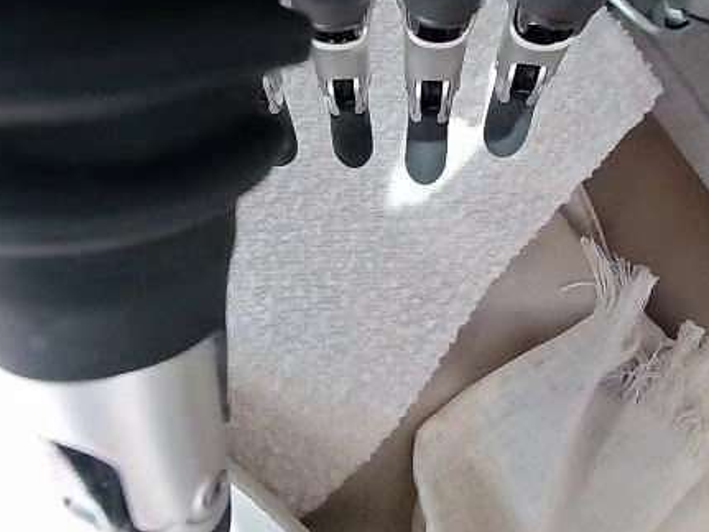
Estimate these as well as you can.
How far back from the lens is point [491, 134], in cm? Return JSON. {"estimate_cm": 17.0}
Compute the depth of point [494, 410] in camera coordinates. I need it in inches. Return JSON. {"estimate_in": 11.7}
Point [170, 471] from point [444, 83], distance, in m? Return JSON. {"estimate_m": 0.122}
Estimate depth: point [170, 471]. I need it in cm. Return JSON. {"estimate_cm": 8.2}
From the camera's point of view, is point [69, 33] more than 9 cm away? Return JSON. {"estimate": false}
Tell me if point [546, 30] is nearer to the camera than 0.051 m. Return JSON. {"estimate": false}
